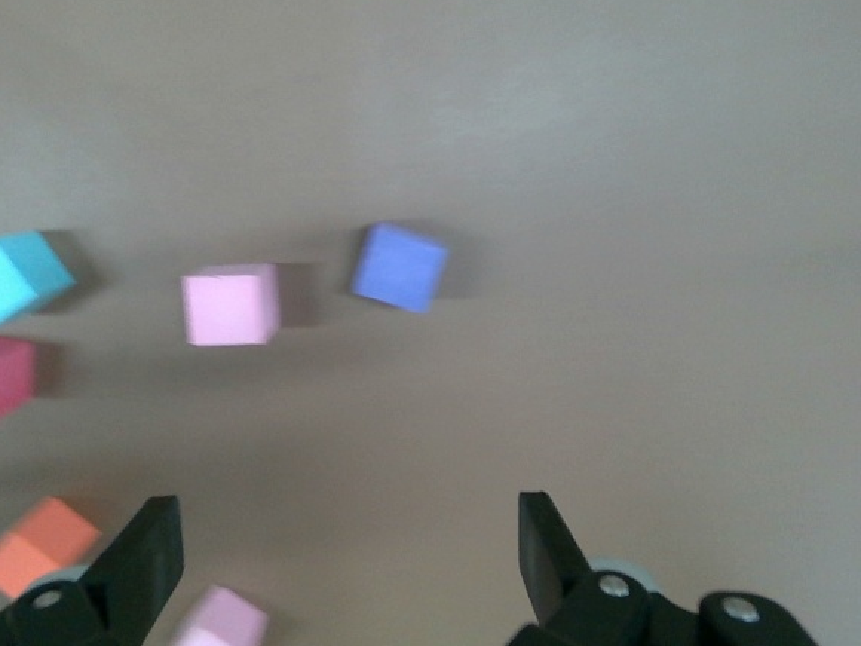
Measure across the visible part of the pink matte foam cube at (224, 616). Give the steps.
Actual size ≈ 8.1 cm
Edge pixels: (187, 616), (266, 616)
Size in pixels = 266 − 187 = 79 px
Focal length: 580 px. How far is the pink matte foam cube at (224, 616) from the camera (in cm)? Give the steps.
Depth = focal length × actual size / size in pixels = 580 × 8.1 / 79 = 59.5 cm
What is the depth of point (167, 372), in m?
0.562
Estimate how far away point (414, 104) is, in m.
0.503
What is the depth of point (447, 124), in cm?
50.6
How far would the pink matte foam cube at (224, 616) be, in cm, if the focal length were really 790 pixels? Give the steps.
Depth = focal length × actual size / size in pixels = 790 × 8.1 / 79 = 81.0 cm
